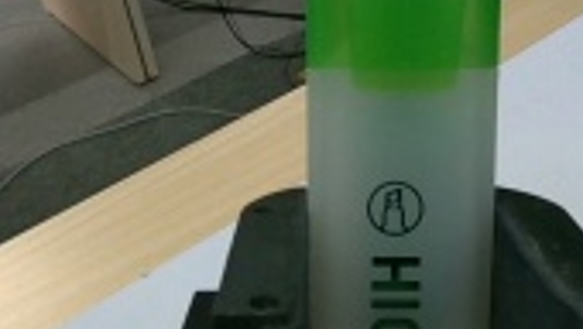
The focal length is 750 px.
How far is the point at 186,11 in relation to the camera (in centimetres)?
222.1

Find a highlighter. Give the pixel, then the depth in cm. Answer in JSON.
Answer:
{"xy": [402, 162], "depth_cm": 8.3}

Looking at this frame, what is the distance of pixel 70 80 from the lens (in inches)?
79.37

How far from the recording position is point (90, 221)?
43.4 centimetres

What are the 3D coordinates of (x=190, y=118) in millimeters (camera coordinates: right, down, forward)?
(-241, -110, 1830)

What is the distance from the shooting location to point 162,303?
1.134ft

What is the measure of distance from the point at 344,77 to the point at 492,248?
2.9 centimetres

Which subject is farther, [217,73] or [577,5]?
[217,73]

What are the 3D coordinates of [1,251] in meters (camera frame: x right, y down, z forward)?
(-0.161, 0.049, 0.422)

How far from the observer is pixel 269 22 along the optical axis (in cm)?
212.7

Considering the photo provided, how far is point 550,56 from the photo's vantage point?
0.463m

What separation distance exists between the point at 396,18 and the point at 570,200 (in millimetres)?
313

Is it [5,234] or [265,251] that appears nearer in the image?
[265,251]

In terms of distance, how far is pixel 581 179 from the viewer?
37.4cm

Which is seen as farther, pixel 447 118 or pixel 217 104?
pixel 217 104

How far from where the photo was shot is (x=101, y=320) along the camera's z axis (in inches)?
13.46

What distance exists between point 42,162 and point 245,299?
1.775 meters

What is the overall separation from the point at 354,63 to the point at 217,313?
0.100 ft
